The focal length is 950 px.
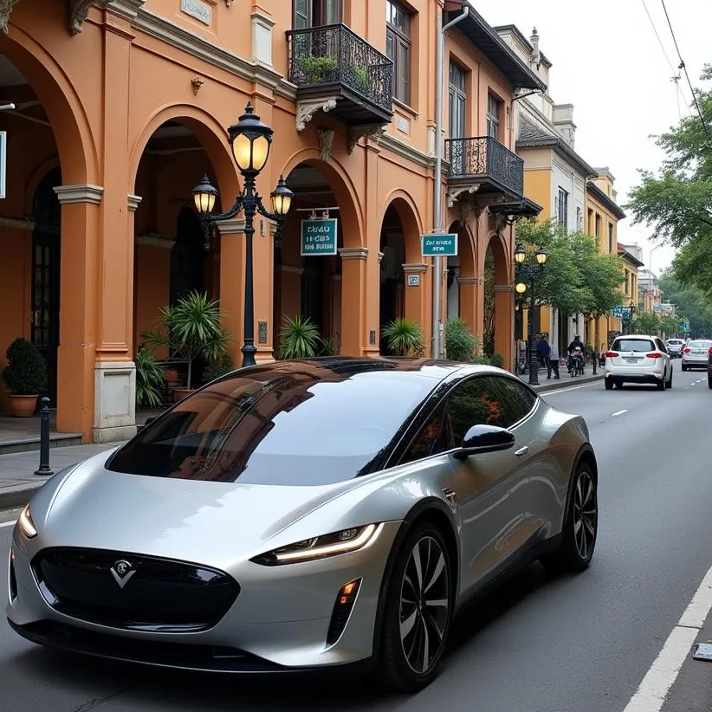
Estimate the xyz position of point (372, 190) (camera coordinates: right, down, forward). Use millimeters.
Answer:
(389, -3834, 22106)

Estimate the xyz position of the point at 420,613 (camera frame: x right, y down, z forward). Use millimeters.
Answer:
(291, 1163, 4302)

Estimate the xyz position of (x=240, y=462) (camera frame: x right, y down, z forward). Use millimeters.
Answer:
(-552, 510, 4537)

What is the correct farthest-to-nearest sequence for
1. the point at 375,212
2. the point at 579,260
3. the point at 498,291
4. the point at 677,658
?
the point at 579,260, the point at 498,291, the point at 375,212, the point at 677,658

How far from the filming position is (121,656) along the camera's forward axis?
383 centimetres

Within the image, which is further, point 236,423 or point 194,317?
point 194,317

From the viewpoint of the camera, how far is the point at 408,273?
25.7 m

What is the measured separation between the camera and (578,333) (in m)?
59.3

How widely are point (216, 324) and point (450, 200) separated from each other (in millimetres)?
12662

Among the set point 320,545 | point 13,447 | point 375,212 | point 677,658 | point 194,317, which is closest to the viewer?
point 320,545

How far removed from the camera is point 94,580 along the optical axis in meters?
3.87

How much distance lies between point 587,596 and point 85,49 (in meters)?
10.4

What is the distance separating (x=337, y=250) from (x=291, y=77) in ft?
13.4

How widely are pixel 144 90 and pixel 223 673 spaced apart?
12.2 metres

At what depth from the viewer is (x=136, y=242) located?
19.5 meters

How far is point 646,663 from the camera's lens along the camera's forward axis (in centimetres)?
484

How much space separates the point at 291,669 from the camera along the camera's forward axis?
372 centimetres

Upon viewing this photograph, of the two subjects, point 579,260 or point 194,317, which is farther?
point 579,260

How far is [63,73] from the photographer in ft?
41.7

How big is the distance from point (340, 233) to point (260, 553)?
2032 cm

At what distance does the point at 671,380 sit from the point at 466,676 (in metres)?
31.7

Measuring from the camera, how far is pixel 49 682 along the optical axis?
4.18 metres

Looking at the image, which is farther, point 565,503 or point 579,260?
point 579,260
